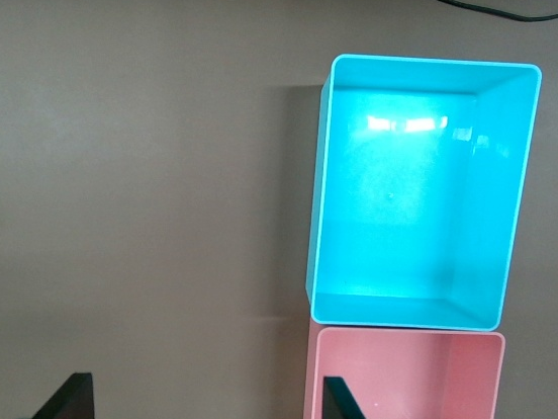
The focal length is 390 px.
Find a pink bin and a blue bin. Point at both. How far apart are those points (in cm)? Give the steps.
Pink bin: at (427, 382), depth ≈ 60.9 cm
Blue bin: at (424, 139), depth ≈ 55.5 cm
Difference across the image ≈ 36.7 cm
Depth difference = 60.9 − 55.5 = 5.4 cm
Distance = √(difference across the image² + depth difference²) = √(36.7² + 5.4²) = 37.1 cm
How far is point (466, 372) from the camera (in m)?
0.564
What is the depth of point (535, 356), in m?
0.603
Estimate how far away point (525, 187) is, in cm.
56.3
